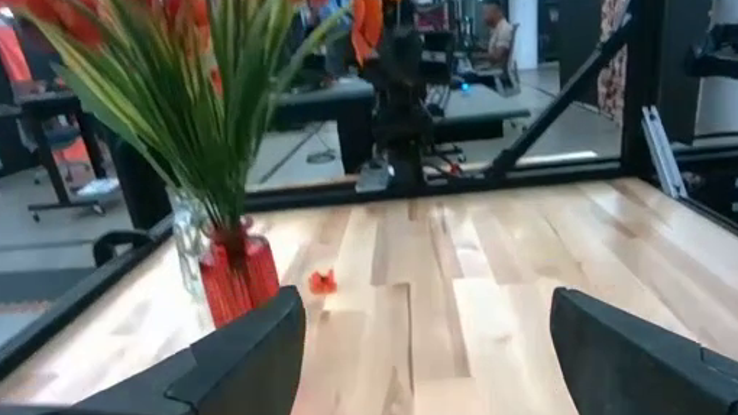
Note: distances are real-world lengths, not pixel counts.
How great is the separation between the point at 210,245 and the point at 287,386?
26.2cm

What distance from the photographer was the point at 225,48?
280 millimetres

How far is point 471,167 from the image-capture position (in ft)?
2.636

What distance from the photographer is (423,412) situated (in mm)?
316

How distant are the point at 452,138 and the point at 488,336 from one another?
72.7 centimetres

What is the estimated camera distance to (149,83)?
0.272m

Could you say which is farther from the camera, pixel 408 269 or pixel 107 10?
pixel 408 269

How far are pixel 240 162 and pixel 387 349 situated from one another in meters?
0.195

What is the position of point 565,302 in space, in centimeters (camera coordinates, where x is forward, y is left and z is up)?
(9.7, -4.2, -2.0)

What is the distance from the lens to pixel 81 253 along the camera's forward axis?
122.97 inches

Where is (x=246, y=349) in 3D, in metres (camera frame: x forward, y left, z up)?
(0.074, 0.019, -0.022)

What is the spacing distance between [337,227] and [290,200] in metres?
0.144

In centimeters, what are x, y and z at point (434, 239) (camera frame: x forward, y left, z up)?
(58.9, -8.3, -4.0)

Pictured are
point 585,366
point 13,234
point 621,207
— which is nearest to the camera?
point 585,366

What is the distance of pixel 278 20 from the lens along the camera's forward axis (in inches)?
11.13

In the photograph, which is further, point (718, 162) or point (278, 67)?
point (718, 162)

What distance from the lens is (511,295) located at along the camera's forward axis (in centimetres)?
44.3

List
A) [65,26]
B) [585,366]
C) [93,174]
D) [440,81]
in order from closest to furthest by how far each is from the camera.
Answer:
[585,366]
[65,26]
[440,81]
[93,174]

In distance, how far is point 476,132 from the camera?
105.6cm

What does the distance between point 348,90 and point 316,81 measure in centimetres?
13.1

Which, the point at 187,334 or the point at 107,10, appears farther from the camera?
the point at 187,334

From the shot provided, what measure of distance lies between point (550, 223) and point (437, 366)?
31.2 centimetres

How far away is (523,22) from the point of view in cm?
520.0
